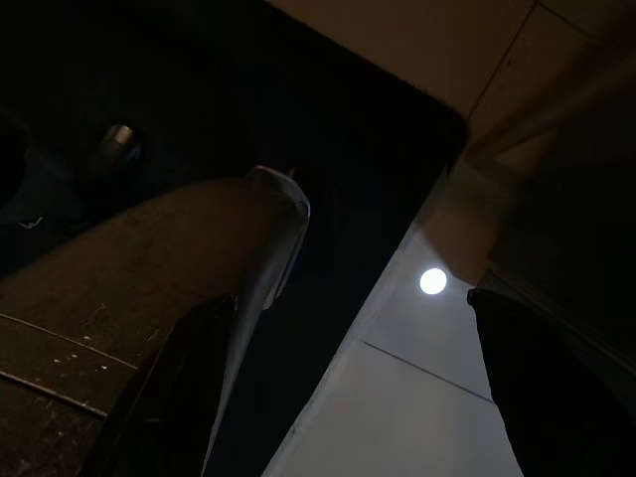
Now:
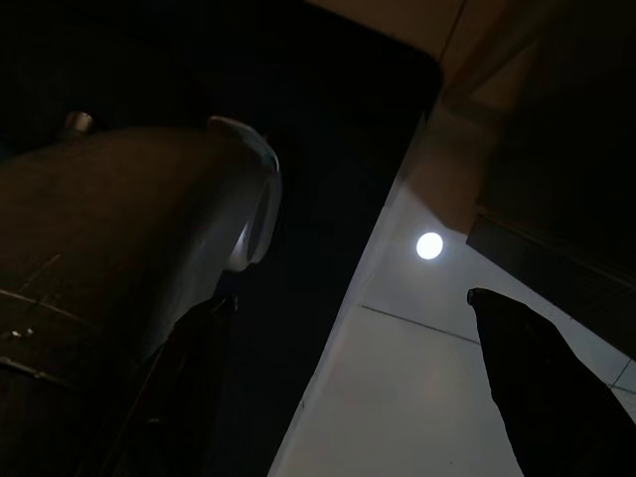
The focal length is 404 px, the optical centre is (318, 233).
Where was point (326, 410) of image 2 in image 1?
[315, 439]
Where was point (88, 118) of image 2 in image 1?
[129, 131]
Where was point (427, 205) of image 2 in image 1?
[439, 253]
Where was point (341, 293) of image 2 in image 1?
[345, 327]
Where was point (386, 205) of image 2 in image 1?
[399, 248]
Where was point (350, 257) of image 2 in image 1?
[358, 294]
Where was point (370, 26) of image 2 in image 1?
[405, 79]
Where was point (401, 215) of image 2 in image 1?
[413, 259]
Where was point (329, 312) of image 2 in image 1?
[331, 344]
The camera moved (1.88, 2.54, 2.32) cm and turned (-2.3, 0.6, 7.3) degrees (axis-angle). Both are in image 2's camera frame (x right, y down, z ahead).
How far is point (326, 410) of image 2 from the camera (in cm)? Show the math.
Same point in image 1: (315, 439)
Lens distortion: small
Without the rotation = (315, 439) rotated by (2.3, -0.6, -7.3) degrees = (336, 418)
Parallax in x = 336 - 326 = 10 px
Pixels from centre = 336 - 318 = 18 px
Depth = (focal length · move right - pixels from centre · move ahead) / parallax = (404 · 1.88 - 18 · 2.32) / 10 = (759.52 - 41.76) / 10 = 717.76 / 10 = 71.8 cm
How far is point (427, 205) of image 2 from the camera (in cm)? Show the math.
Same point in image 1: (439, 253)
Lens distortion: small
Without the rotation = (439, 253) rotated by (2.3, -0.6, -7.3) degrees = (435, 222)
Parallax in y = 222 - 205 = 17 px
Pixels from centre = 222 - 233 = -11 px
Depth = (focal length · move down - pixels from centre · move ahead) / parallax = (404 · 2.54 - (-11) · 2.32) / 17 = (1026.16 - (-25.52)) / 17 = 1051.68 / 17 = 61.9 cm
